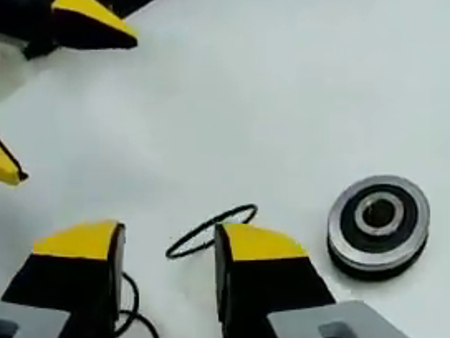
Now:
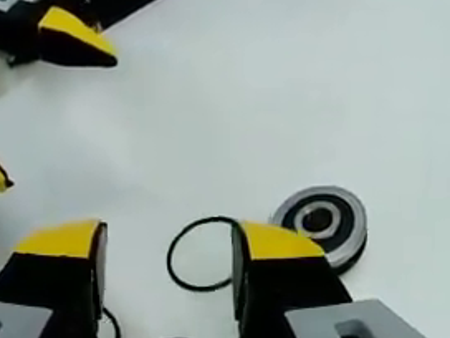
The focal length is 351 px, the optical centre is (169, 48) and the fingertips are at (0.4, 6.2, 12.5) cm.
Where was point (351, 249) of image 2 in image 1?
[414, 247]
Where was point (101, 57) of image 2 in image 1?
[120, 37]
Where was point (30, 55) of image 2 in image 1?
[47, 44]
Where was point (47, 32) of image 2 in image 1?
[60, 12]
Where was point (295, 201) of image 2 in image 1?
[354, 192]
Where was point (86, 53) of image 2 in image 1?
[104, 34]
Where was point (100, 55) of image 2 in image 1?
[118, 36]
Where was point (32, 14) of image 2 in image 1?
out of view
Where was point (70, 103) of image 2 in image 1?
[92, 93]
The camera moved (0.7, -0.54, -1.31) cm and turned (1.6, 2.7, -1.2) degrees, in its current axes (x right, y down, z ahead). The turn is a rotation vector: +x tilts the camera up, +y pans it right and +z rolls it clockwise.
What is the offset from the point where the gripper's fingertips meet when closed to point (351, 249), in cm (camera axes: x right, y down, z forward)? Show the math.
Match in image 1: (414, 247)
Lens distortion: too large to triangulate
Estimated depth ≈ 10.7 cm
Right of the camera ≈ 7.1 cm
Down from the camera ≈ 7.9 cm
Offset = (right, down, depth) - fingertips = (7.1, 7.9, 10.7) - (0.4, 6.2, 12.5) = (6.7, 1.7, -1.8) cm
Is that point where the fingertips would close? no
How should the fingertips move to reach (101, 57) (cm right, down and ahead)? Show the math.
Match in image 1: (120, 37)
Lens distortion: small
Corrected for the turn = (120, 37) rotated by (-1.6, -2.7, 1.2) degrees = (103, 46)
Shift in y = 46 - 57 = -11 px
Pixels from centre = 46 - 48 = -2 px
Depth = (focal length × move down - pixels from centre × move ahead) / shift = (351 × (-0.54) - (-2) × (-1.31)) / (-11) = (-189.54 - 2.62) / (-11) = -192.16 / (-11) = 17.5 cm
Right of the camera = (x - centre x) × depth / focal length = (101 - 169) × 17.5 / 351 = -3.4 cm
Down from the camera = (y - centre y) × depth / focal length = (57 - 48) × 17.5 / 351 = 0.4 cm
Offset = (right, down, depth) - fingertips = (-3.4, 0.4, 17.5) - (0.4, 6.2, 12.5) = (-3.8, -5.8, 5.0) cm
Is that point where the fingertips would close? no
